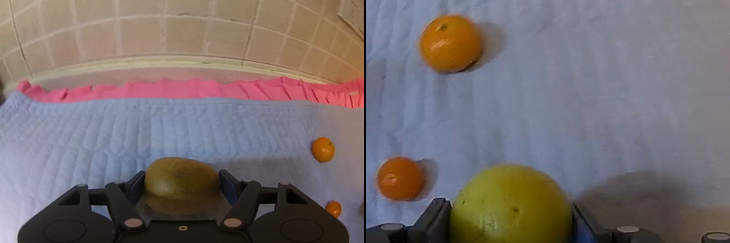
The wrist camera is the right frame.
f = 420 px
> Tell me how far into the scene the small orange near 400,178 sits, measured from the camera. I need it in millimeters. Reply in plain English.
The range from the camera to the small orange near 400,178 is 220mm.
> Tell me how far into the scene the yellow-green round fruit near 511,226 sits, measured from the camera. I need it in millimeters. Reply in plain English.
The range from the camera to the yellow-green round fruit near 511,226 is 120mm.
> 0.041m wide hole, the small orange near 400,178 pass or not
yes
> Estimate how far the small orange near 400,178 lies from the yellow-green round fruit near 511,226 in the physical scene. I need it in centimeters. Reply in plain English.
The direct distance between the yellow-green round fruit near 511,226 and the small orange near 400,178 works out to 11.6cm.
